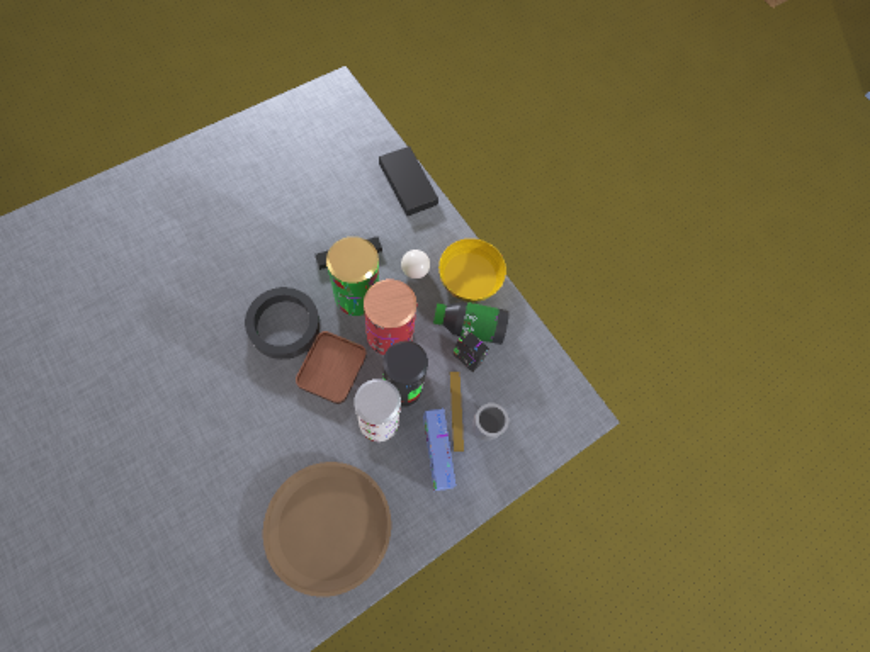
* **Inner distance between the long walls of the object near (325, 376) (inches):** 3
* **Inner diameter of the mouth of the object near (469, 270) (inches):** 4
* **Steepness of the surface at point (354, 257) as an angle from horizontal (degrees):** 0
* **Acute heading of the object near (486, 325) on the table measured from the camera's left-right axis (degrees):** 11
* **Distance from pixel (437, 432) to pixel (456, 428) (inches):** 2
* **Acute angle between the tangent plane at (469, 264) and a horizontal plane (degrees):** 0
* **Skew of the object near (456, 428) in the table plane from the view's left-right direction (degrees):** 88
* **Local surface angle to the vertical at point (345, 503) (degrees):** 90
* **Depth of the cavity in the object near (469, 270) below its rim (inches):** 1
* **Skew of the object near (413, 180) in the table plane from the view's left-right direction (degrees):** 64
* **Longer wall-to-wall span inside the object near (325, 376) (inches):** 3
